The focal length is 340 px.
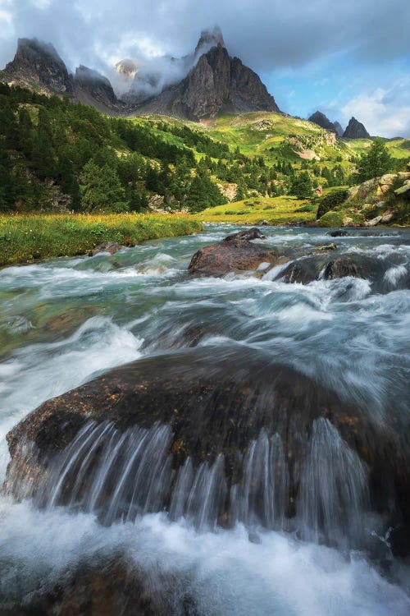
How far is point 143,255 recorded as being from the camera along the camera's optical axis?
2152 centimetres

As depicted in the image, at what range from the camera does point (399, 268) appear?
39.2 feet

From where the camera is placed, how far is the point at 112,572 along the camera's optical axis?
9.39ft

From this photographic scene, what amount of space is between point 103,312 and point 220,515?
779 centimetres

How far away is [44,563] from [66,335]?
6.11 metres

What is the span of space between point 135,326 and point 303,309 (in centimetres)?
470

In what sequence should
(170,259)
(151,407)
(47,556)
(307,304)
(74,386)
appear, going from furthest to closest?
(170,259)
(307,304)
(74,386)
(151,407)
(47,556)

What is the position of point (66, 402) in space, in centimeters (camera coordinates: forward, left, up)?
(428, 175, -119)

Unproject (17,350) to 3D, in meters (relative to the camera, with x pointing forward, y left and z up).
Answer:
(8.00, 4.41, -0.99)

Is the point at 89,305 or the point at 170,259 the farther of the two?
the point at 170,259

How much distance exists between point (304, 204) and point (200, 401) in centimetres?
6677

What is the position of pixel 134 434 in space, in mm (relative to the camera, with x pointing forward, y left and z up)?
(3928, 820, -1465)

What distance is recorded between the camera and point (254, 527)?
330cm

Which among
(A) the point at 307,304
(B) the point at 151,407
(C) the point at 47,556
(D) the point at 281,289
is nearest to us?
(C) the point at 47,556

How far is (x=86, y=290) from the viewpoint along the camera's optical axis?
14164 millimetres

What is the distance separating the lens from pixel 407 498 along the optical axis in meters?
3.26

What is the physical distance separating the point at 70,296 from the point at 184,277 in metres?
5.01

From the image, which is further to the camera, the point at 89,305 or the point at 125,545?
the point at 89,305

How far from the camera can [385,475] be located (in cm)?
340

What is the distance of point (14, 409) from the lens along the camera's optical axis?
5.66 metres

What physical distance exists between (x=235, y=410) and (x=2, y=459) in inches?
121

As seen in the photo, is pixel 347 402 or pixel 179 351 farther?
pixel 179 351

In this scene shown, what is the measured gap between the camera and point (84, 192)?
61438mm
